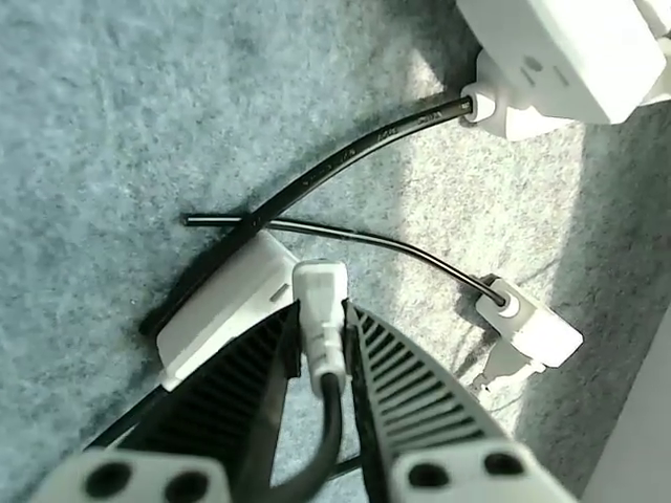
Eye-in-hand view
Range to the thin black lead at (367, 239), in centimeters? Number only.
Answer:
17
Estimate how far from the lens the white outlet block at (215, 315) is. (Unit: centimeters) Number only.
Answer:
14
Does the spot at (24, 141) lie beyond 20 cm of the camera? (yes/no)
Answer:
no
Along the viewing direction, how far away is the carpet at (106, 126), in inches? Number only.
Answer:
5
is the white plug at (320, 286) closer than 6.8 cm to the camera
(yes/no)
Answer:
no
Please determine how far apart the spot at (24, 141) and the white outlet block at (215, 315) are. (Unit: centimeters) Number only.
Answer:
6
